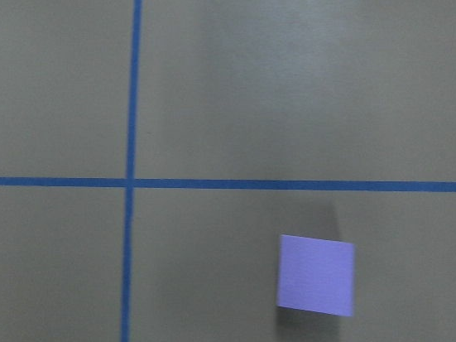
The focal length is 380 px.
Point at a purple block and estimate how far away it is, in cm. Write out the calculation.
Pixel: (316, 267)
Edges: (279, 273), (353, 277)
Span in the image = sqrt((353 - 279)^2 + (277 - 273)^2) = 74 px
True span ≈ 6.1 cm
Distance = focal length * true span / span in the image = 380 * 6.1 / 74 = 31.3 cm
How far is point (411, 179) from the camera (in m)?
0.384
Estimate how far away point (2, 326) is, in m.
0.422
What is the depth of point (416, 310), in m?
0.365
